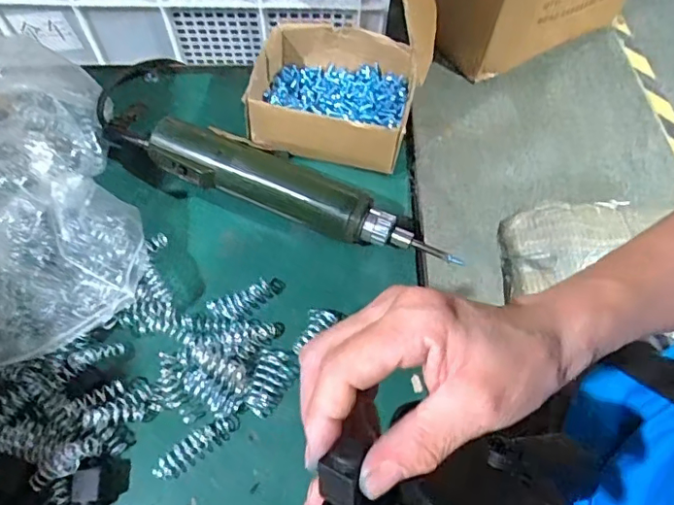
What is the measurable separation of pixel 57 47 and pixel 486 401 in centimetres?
97.5

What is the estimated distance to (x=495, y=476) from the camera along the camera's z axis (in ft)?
0.853

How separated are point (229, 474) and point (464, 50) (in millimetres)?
1254

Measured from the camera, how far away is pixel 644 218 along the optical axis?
2.034ft

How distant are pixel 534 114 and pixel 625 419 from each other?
1.116m

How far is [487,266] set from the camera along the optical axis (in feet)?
3.935

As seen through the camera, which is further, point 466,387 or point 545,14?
point 545,14

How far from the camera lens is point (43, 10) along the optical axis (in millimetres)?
869

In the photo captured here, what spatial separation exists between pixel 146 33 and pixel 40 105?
21.30 inches

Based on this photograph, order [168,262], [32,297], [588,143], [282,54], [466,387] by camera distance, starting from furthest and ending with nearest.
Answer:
[588,143]
[282,54]
[168,262]
[32,297]
[466,387]

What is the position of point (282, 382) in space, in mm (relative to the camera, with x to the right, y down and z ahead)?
(-38, 89, 379)

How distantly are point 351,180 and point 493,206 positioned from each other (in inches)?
34.08

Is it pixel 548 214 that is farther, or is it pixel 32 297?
pixel 548 214

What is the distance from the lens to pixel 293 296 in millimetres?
412

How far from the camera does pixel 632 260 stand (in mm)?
290

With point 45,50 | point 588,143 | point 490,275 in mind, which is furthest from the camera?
point 588,143

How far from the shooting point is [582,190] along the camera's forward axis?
4.231 feet

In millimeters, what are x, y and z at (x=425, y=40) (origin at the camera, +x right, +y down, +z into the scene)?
(177, -423, 1101)

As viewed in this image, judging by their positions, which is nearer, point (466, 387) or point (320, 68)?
point (466, 387)

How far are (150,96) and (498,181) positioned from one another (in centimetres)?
95.9

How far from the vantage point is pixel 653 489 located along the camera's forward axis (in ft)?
1.143

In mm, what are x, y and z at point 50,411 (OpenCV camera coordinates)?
(-187, 104, 359)

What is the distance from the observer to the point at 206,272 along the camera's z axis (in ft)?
1.388
